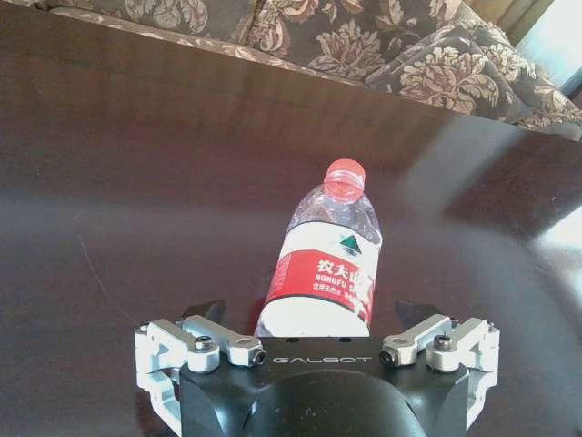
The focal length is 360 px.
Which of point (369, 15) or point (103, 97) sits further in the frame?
point (369, 15)

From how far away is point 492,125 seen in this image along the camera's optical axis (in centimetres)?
55.3

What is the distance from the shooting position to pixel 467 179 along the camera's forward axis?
43.3 centimetres

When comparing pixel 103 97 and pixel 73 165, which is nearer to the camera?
pixel 73 165

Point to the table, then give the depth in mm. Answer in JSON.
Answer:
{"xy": [136, 200], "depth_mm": 256}

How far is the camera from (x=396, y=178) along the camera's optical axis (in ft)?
1.252

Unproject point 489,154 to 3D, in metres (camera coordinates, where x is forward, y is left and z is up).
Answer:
(0.492, -0.273, 0.095)

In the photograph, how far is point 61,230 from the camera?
0.736 feet

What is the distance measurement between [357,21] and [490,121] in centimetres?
90.7

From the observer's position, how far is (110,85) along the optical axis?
31.4 cm

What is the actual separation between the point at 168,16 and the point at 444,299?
3.977ft

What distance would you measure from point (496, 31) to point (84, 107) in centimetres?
154.8

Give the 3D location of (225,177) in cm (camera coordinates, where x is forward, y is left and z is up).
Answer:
(29.8, 5.5, 3.7)

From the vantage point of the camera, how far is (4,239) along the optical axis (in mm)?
209

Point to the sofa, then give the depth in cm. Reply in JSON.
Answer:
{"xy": [383, 40], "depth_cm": 132.7}

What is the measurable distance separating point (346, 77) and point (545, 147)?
3.073ft

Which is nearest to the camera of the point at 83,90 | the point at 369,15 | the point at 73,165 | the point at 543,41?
the point at 73,165

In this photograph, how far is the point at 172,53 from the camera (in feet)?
1.223

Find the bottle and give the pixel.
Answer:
(328, 259)

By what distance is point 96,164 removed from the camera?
263mm
